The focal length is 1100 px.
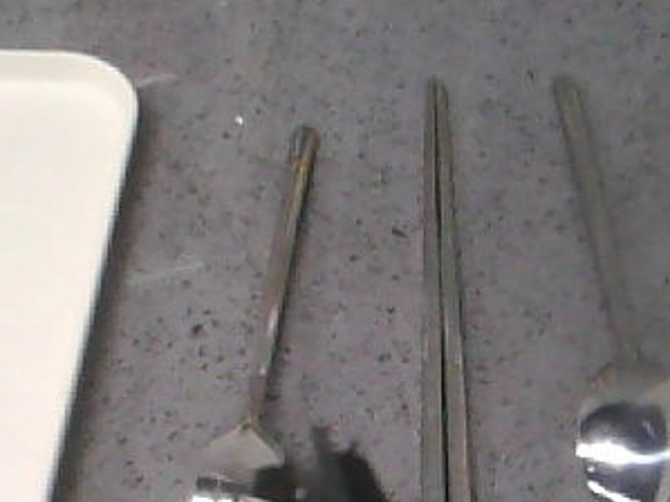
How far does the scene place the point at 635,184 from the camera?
1.290 feet

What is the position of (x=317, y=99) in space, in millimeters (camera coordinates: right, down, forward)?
(-7, -58, 422)

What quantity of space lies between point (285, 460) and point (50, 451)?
6.7cm

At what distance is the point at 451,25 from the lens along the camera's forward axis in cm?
45.1

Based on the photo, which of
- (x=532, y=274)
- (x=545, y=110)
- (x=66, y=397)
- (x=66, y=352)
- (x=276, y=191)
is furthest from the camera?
(x=545, y=110)

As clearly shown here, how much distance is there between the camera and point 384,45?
17.44 inches

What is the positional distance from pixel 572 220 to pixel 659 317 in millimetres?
47

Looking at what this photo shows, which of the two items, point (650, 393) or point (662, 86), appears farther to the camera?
point (662, 86)

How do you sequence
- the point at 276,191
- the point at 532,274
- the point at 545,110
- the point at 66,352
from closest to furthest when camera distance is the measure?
the point at 66,352
the point at 532,274
the point at 276,191
the point at 545,110

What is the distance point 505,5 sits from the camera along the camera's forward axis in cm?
46.0

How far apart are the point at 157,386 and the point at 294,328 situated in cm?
4.7

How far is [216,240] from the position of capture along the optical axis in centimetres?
37.6

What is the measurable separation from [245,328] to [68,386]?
0.199ft

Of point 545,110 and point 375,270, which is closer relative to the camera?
point 375,270

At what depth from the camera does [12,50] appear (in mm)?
419

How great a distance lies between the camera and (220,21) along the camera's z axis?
454 mm

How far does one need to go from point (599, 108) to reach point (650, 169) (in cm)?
3.5

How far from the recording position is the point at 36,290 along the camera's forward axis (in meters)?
0.359

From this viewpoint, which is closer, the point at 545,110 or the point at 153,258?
the point at 153,258

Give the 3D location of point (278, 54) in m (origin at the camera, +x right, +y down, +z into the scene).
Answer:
(-0.022, -0.078, 0.440)

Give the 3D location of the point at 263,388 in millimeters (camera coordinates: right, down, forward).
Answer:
(-22, 42, 337)

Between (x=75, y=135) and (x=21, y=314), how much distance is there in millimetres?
83

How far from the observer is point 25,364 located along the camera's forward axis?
0.340 metres
